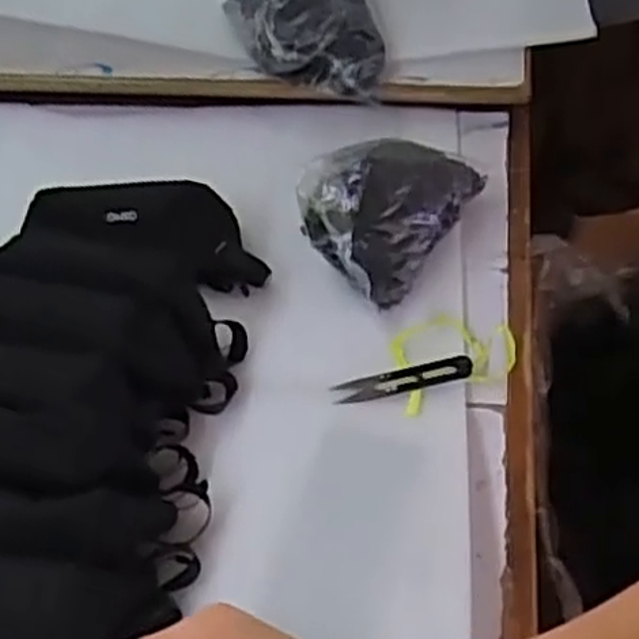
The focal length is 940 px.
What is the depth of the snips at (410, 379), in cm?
69.9
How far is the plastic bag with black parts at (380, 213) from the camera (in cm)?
76.6
